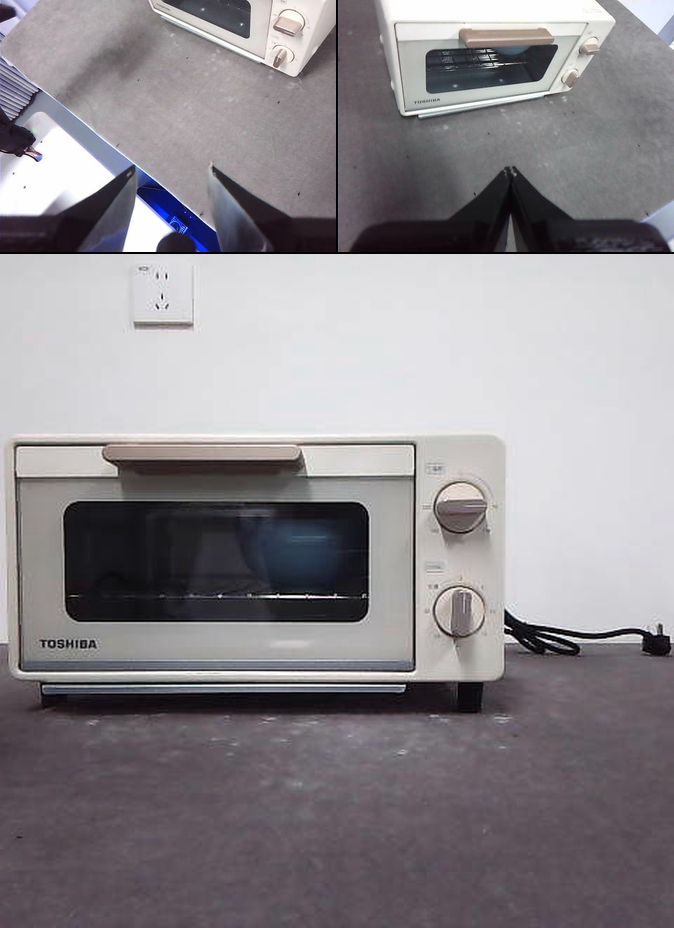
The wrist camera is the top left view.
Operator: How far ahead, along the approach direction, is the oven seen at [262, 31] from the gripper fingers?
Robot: ~11.7 in
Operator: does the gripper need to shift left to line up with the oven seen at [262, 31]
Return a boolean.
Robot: False
